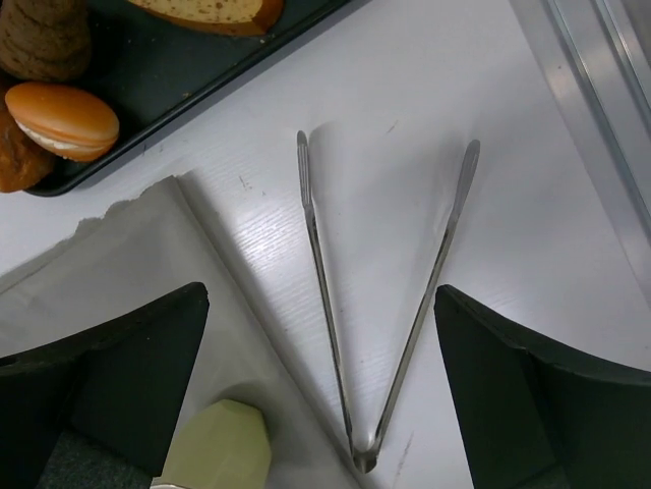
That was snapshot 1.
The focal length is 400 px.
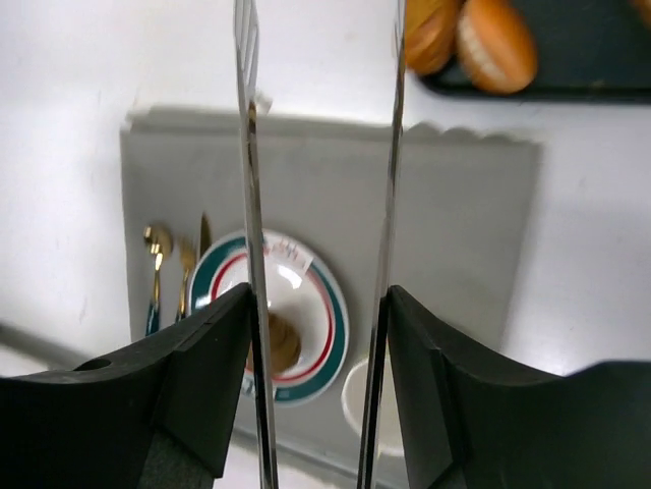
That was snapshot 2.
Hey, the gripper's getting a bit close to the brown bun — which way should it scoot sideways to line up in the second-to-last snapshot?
Left
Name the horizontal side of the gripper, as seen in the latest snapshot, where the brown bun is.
Right
